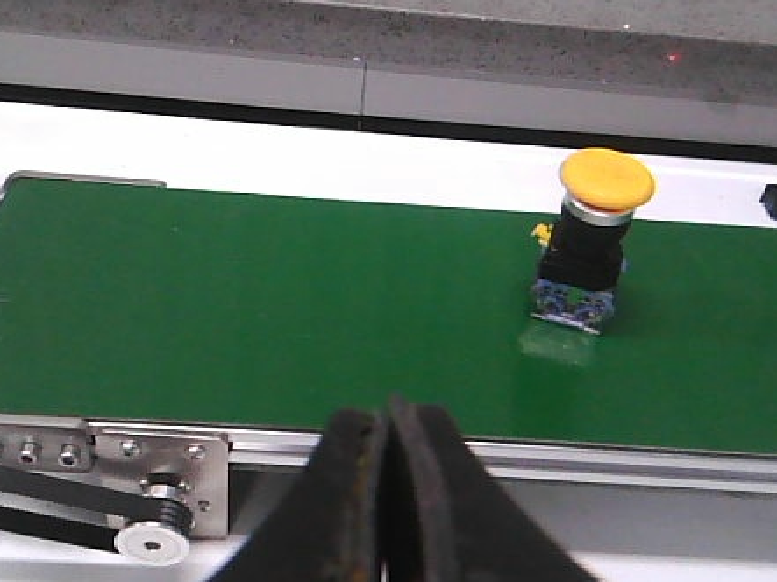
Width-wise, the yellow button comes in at 3.8cm.
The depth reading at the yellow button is 34.9cm.
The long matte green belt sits 37.1cm from the camera.
